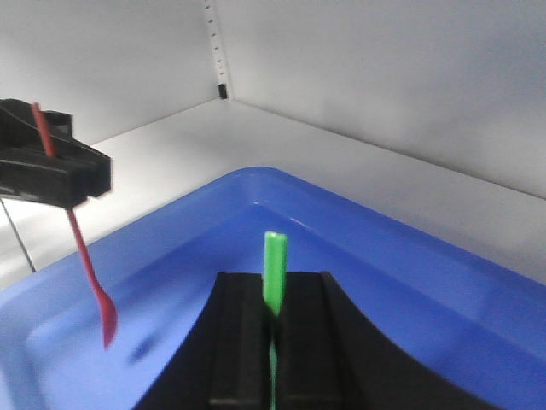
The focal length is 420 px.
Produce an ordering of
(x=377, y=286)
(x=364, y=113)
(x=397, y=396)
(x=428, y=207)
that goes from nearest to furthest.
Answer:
(x=397, y=396), (x=377, y=286), (x=428, y=207), (x=364, y=113)

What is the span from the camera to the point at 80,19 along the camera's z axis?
1.726 feet

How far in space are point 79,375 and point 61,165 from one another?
134mm

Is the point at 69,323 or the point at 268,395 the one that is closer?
the point at 268,395

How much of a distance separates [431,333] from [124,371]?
18.2cm

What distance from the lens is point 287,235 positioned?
0.344 m

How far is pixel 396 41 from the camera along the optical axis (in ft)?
1.324

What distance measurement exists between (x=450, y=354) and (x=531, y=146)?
20.3 centimetres

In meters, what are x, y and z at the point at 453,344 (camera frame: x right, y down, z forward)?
(0.102, 0.087, 0.241)

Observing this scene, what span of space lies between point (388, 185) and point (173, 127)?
0.330 m

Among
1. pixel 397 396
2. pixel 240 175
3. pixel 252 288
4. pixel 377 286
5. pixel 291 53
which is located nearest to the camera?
pixel 397 396

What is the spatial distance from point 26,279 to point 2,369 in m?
0.066

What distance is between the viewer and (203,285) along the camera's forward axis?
1.009 feet

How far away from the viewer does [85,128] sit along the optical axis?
576mm

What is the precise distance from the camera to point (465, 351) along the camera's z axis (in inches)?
9.30

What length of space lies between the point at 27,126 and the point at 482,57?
333 mm

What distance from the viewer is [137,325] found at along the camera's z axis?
0.930ft

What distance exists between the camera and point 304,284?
0.360 ft

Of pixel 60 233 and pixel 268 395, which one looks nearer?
pixel 268 395

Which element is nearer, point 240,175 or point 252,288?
point 252,288

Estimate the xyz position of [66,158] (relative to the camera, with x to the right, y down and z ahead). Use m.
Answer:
(-0.104, -0.016, 0.213)

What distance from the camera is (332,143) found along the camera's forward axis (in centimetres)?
49.0

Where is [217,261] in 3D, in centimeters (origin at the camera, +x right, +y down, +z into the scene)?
(-4.3, 5.5, 32.8)
